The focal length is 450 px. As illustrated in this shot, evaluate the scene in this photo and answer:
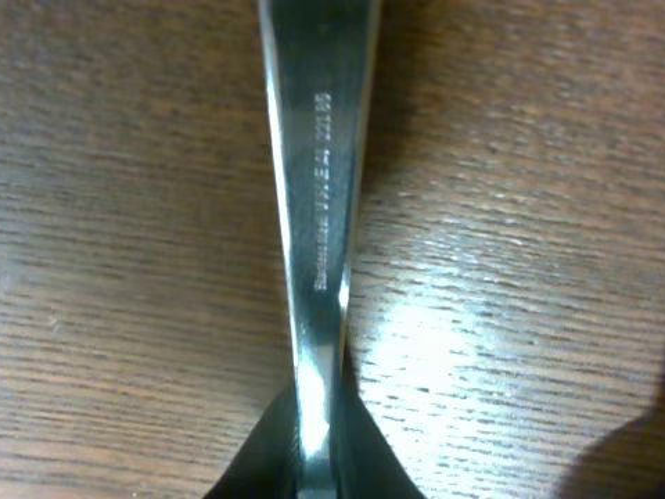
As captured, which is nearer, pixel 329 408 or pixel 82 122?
pixel 82 122

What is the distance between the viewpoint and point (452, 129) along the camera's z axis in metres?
0.071

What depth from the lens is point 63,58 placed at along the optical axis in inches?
2.55

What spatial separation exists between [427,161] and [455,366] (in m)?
0.043

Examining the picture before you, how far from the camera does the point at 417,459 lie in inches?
4.06

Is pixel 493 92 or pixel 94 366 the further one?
pixel 94 366

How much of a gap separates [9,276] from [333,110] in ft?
0.219

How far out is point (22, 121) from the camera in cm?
6.8

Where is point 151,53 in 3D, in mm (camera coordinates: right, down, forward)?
(-27, -29, 65)

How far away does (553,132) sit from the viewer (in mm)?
72

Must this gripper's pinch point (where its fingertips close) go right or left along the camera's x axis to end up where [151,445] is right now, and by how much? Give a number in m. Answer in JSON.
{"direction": "left", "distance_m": 0.037}

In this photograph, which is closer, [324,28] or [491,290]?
[324,28]

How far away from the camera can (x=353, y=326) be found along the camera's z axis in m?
0.087

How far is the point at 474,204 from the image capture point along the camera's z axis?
0.077 metres

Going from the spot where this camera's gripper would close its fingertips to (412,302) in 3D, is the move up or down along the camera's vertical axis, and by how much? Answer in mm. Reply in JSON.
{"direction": "up", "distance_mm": 25}

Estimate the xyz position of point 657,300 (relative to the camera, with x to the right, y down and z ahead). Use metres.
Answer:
(0.061, 0.009, 0.086)

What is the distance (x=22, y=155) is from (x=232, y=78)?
3.7cm

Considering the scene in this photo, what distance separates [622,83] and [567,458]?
0.081 m

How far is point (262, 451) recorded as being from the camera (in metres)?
0.066

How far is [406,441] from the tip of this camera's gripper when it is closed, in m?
0.023

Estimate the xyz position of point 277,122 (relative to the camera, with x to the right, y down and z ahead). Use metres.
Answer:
(-0.008, -0.019, 0.068)

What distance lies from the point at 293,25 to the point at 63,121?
0.129ft

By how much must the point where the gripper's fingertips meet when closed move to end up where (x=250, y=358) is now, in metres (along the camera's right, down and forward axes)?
(-0.012, -0.013, -0.005)

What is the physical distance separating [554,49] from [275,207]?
0.049 m

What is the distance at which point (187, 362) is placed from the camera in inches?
3.53
